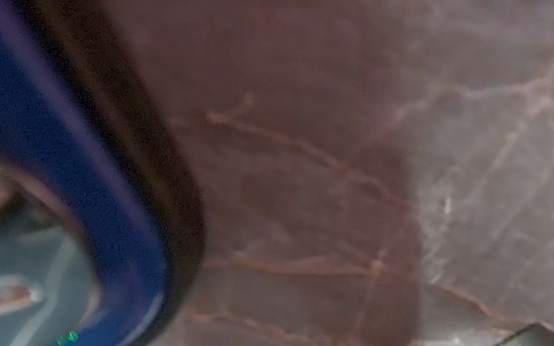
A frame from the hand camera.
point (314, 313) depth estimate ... 67 millimetres
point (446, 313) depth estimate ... 67 millimetres
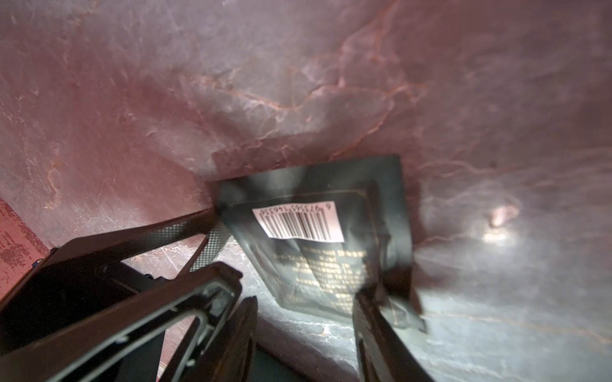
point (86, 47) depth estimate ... 100 millimetres
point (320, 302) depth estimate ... 118 millimetres
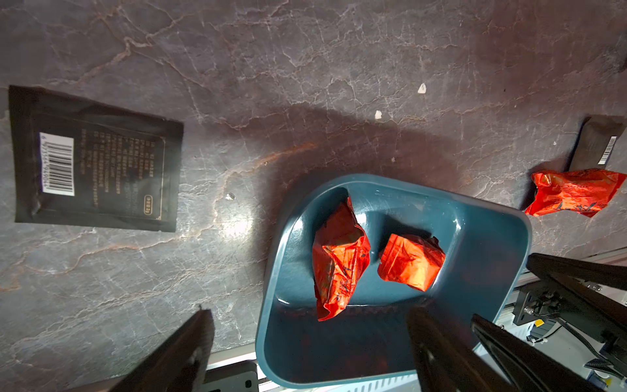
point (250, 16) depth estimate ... 148 millimetres
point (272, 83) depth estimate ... 164 millimetres
